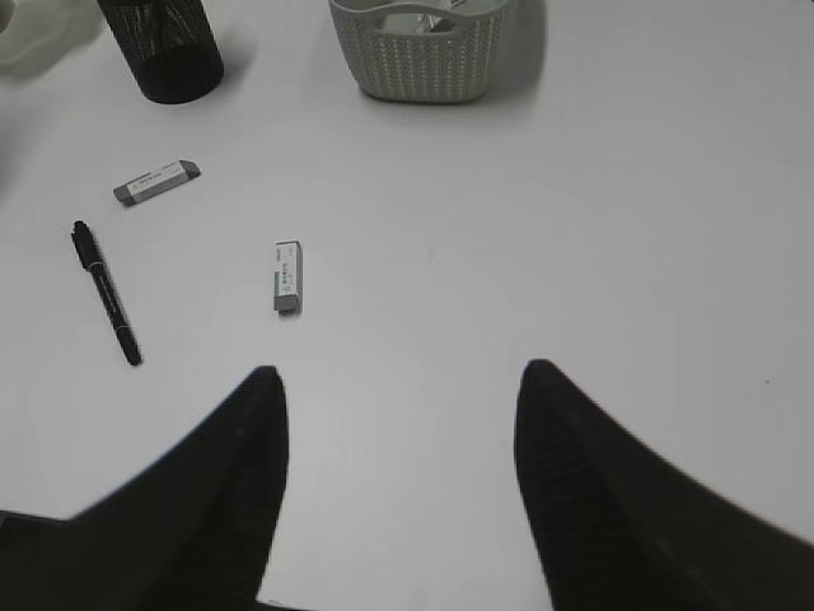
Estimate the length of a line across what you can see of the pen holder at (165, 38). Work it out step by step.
Actual span ≈ 7.4 cm
Edges: (125, 57), (209, 27)
Span in pixels = sqrt((209 - 125)^2 + (57 - 27)^2) = 89 px
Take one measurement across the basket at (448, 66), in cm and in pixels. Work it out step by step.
Actual span ≈ 12.6 cm
Edges: (344, 51), (504, 51)
Span in pixels = 504 - 344 = 160 px
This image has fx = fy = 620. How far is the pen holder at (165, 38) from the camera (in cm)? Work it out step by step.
Depth = focal length * actual span / span in pixels = 620 * 7.4 / 89 = 51.6 cm
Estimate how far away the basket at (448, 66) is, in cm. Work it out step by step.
Depth = focal length * actual span / span in pixels = 620 * 12.6 / 160 = 48.8 cm
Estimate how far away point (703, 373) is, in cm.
36.9
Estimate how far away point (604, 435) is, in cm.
9.1
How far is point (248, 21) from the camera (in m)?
0.618
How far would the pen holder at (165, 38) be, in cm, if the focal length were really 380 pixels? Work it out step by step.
Depth = focal length * actual span / span in pixels = 380 * 7.4 / 89 = 31.6 cm
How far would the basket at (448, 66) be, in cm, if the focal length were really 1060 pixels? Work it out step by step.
Depth = focal length * actual span / span in pixels = 1060 * 12.6 / 160 = 83.5 cm
